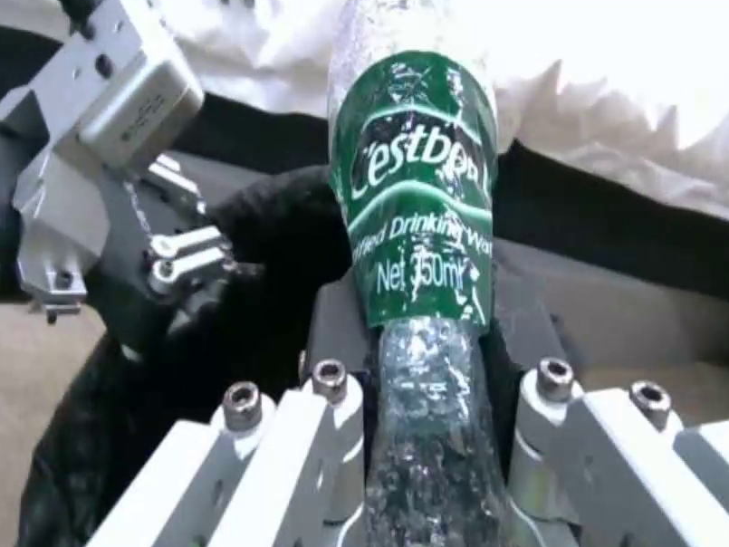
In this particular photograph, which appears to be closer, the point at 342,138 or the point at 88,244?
the point at 342,138

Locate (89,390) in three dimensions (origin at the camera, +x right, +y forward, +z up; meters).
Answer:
(-0.140, 0.226, -0.045)

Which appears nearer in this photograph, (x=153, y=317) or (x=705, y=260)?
(x=153, y=317)

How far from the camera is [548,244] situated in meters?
0.726

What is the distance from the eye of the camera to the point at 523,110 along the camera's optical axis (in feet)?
1.817

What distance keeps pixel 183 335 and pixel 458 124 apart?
6.98 inches

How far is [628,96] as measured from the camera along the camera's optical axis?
1.828 feet

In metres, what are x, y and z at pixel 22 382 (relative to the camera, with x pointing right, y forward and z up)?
(-0.426, 0.557, -0.102)

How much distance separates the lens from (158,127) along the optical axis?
193mm

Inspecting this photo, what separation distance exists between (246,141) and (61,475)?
17.57 inches

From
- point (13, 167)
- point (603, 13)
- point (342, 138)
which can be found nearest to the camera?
point (342, 138)

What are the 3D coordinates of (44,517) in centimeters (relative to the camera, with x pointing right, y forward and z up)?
(-14.9, 20.7, -8.5)

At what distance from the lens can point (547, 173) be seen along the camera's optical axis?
0.658 meters

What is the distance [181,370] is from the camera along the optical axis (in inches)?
9.43

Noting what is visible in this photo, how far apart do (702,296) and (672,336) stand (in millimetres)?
82

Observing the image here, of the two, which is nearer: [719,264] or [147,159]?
[147,159]

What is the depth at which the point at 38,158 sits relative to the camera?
0.174 m

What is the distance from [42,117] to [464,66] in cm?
17.5

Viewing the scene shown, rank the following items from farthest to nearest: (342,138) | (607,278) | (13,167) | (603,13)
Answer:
1. (607,278)
2. (603,13)
3. (13,167)
4. (342,138)

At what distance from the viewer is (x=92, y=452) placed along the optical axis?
218 mm

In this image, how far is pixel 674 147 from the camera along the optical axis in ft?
1.966

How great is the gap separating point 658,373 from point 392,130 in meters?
1.049

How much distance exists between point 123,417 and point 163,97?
0.404ft
